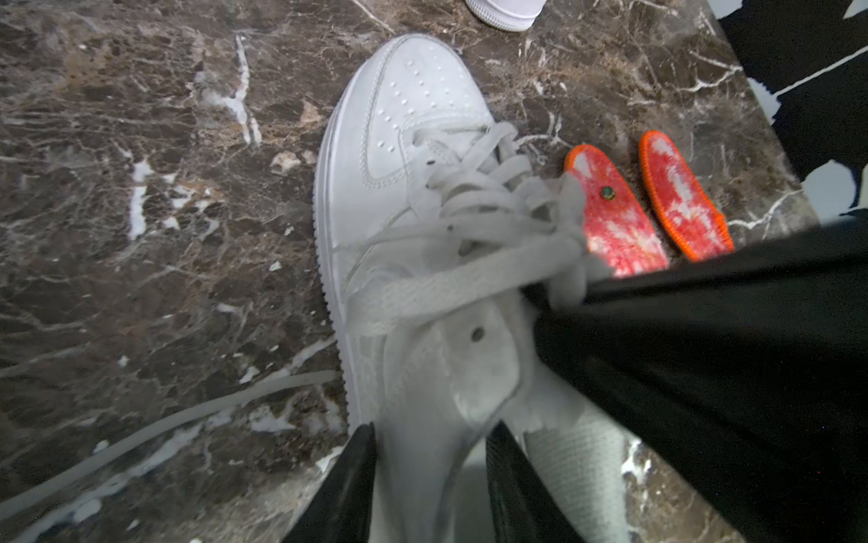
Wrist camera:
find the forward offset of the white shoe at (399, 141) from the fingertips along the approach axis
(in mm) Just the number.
90

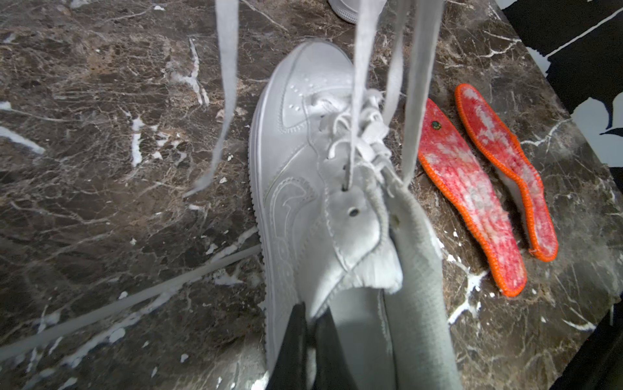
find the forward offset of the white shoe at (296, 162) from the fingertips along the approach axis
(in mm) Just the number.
69

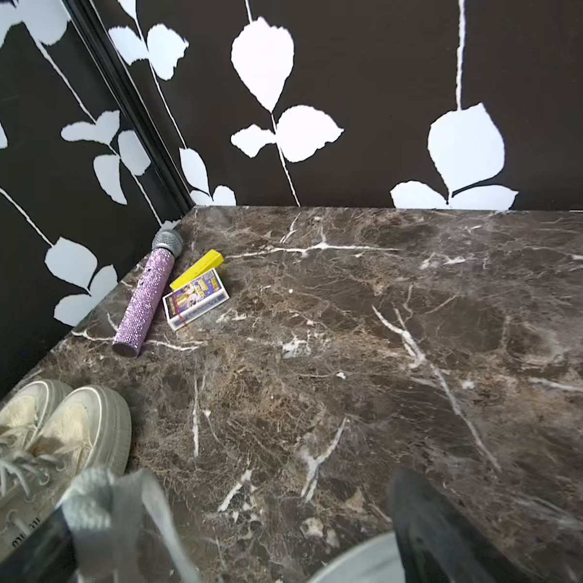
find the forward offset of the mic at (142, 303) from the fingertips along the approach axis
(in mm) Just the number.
353

